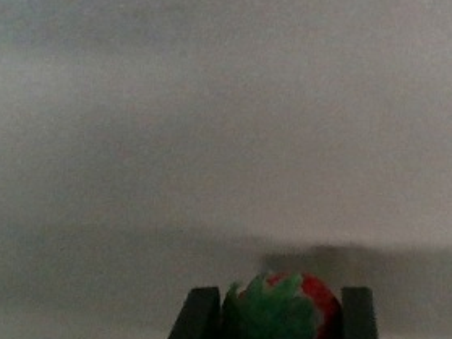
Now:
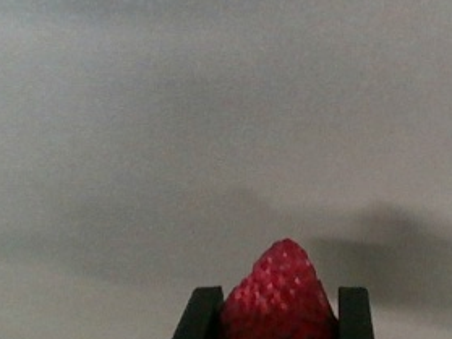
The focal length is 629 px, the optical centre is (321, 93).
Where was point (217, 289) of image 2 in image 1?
on the gripper
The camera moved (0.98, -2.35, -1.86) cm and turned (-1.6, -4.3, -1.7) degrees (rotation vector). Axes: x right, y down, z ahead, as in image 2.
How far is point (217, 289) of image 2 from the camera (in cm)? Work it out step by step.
Same point in image 1: it moves with the camera, so can't triangulate
Estimated depth ~ 15.9 cm
